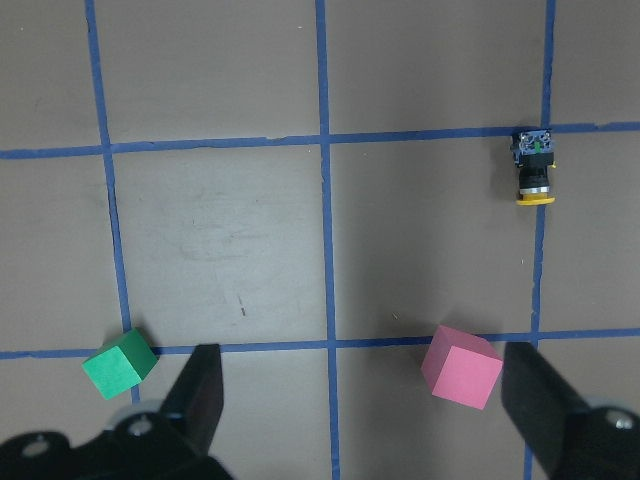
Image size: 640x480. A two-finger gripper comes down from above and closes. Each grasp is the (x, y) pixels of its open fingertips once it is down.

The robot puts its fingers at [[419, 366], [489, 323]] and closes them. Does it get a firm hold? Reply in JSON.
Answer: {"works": false, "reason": "slips"}

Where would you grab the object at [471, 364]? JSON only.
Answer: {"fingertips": [[420, 380], [490, 337]]}

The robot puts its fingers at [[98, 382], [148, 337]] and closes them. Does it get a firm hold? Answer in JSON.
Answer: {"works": true}

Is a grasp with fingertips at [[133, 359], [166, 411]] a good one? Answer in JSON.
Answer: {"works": false, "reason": "finger_hits_object"}

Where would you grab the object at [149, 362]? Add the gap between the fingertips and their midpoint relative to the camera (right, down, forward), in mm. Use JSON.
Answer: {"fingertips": [[91, 347], [157, 371]], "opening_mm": 78, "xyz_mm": [-232, 138, 531]}

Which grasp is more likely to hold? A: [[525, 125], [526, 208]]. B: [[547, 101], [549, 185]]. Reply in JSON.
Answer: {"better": "A", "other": "slips"}

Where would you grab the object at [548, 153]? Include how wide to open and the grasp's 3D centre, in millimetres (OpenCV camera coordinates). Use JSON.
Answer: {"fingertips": [[526, 208], [533, 124]], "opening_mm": 89, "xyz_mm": [218, -77, 505]}

